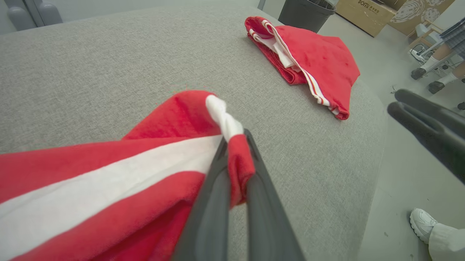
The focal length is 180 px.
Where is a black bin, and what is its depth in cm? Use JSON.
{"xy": [306, 13], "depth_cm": 99.8}
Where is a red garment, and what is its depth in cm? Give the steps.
Location: (325, 70)
Endpoints: (252, 16), (351, 87)
Size in pixels = √((351 − 252)² + (87 − 16)²) = 122 px
Real size ≈ 22.2 cm
Depth = focal length × real size / size in pixels = 180 × 22.2 / 122 = 32.8 cm
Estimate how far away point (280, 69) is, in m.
0.29
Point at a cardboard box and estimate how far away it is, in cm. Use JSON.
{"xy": [368, 13], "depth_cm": 202.4}
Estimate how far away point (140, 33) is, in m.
0.25
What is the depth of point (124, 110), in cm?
16.9
